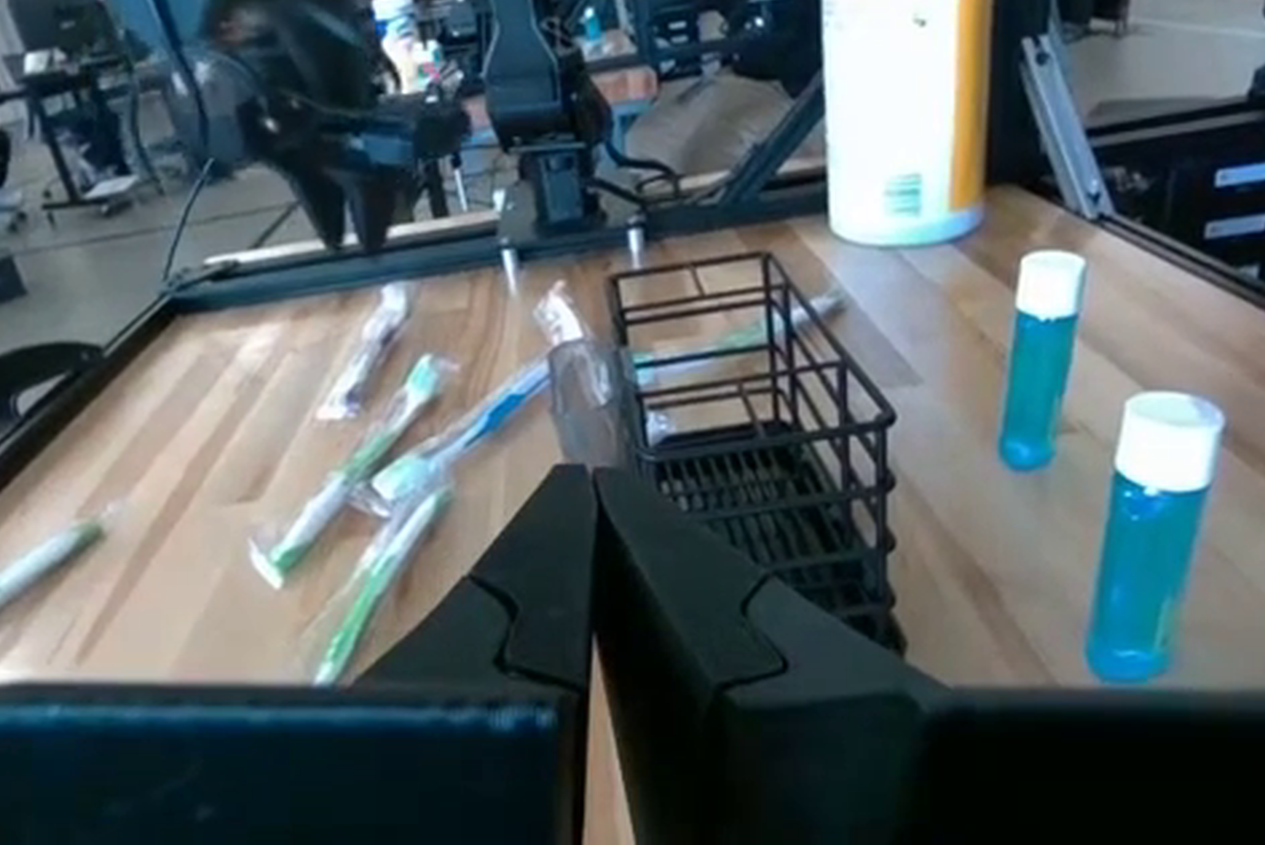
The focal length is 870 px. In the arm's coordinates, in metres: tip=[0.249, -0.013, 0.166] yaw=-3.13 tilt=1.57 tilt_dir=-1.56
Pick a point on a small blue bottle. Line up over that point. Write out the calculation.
Small blue bottle: at (1175, 425)
Where the gripper would land: below the image
Error right in the image ≈ 0.165 m
Error up in the image ≈ 0.121 m
Image right, in the arm's axes = (cos(yaw), sin(yaw)) = (cos(-3.13), sin(-3.13)) = (-1.000, -0.012)
Image up, in the arm's axes = (-sin(yaw), cos(yaw)) = (0.012, -1.000)
Move = error right × image right + error up × image up = 0.165 × (-1.000, -0.012) + 0.121 × (0.012, -1.000) = (-0.164, -0.123) m
Goal = tip + move = (0.249, -0.013) + (-0.164, -0.123) = (0.085, -0.136) m
Distance to move = √((-0.164)² + (-0.123)²) = 0.205 m
Lined up before moving (within 0.02 m)? 0.205 ≥ 0.02, so no
